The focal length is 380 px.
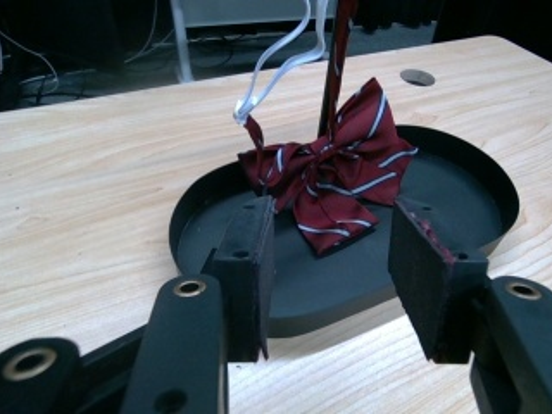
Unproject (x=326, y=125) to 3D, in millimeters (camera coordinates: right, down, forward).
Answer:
(44, -70, 316)

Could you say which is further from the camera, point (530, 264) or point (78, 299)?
point (530, 264)

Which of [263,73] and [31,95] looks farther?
[31,95]

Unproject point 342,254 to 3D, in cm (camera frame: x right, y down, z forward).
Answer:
(5.3, 3.8, 29.5)

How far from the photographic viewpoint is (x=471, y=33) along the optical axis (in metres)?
1.381

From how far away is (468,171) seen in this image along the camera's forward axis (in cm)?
36.9

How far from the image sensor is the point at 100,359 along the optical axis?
6.2 cm

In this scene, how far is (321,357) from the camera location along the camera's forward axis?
0.241m

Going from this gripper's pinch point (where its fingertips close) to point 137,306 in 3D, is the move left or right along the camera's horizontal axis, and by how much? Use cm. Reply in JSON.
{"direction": "left", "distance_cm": 11.1}

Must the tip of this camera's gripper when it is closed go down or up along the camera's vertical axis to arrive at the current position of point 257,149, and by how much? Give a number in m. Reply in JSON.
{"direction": "up", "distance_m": 0.048}

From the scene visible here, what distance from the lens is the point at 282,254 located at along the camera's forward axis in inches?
11.54

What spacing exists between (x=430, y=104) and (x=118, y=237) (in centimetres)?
39.2

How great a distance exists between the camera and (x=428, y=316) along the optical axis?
0.260 ft

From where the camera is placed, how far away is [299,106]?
45.1 centimetres

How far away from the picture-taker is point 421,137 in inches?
14.83

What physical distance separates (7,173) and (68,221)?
0.091 metres

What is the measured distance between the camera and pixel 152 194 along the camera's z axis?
1.109 ft

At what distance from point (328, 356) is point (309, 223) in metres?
0.108

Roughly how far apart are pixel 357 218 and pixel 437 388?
13.6cm

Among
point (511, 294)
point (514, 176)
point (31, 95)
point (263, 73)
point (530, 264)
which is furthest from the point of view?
point (31, 95)

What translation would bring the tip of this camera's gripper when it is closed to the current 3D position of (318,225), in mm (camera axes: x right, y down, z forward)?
(19, 7, 197)

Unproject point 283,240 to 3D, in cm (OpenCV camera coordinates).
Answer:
(0.7, 2.7, 30.2)

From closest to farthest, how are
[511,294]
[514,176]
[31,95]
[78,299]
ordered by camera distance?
[511,294] < [78,299] < [514,176] < [31,95]

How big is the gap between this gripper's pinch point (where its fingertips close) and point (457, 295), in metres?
0.047

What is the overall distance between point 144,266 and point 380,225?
0.632 ft

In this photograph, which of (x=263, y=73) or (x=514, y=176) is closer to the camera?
(x=514, y=176)

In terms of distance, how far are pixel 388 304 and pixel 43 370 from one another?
248mm
